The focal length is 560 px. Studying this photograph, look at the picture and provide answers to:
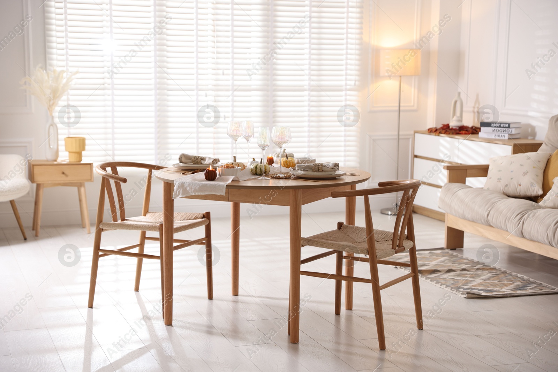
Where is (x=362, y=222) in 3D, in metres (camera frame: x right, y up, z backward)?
(0.77, -0.34, -5.18)

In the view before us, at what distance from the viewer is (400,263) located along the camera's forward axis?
264 centimetres

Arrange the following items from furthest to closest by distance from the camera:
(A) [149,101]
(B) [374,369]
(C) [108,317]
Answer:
(A) [149,101]
(C) [108,317]
(B) [374,369]

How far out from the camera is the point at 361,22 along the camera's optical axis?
554 cm

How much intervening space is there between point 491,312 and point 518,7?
300 cm

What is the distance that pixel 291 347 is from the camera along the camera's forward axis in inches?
98.3

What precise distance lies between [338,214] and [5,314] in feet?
11.1

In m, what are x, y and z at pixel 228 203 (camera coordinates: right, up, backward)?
(-0.49, -0.17, -5.43)

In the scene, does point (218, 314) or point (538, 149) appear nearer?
point (218, 314)

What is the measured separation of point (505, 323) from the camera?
2783 millimetres

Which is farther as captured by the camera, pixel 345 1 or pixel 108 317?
pixel 345 1

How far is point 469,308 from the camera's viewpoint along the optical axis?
2.99 meters

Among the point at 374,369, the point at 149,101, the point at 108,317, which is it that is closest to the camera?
the point at 374,369

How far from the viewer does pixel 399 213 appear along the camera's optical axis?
2439mm

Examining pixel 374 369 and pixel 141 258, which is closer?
pixel 374 369

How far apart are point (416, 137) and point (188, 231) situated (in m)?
2.43

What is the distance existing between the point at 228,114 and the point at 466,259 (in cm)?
259

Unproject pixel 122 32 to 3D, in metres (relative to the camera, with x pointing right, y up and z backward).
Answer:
(-1.39, 1.36, -4.98)

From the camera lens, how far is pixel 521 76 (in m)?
4.74

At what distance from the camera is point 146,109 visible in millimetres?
5137

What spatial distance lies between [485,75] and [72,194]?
393 centimetres

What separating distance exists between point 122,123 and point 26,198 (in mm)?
1055

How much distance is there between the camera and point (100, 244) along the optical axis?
4297 millimetres
